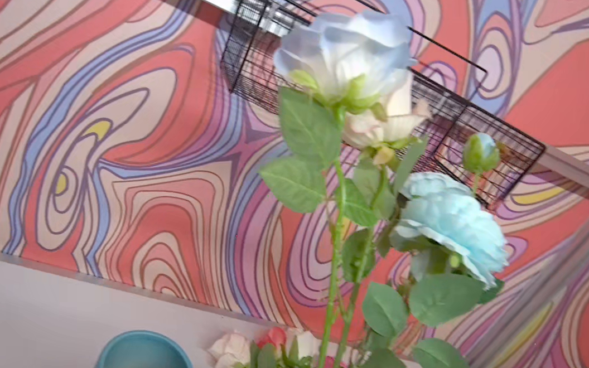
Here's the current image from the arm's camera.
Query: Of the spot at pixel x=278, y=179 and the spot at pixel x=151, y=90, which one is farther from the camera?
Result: The spot at pixel x=151, y=90
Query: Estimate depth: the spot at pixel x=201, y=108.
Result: About 55.8cm
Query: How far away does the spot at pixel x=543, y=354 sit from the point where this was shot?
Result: About 83.2cm
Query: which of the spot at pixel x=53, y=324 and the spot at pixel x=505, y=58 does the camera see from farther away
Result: The spot at pixel x=505, y=58
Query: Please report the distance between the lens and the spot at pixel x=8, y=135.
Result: About 48.4cm
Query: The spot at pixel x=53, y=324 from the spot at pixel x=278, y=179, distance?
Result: About 42.7cm
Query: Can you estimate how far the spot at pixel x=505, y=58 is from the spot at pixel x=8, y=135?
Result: About 75.8cm
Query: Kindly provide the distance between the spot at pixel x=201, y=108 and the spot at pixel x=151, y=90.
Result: About 7.6cm
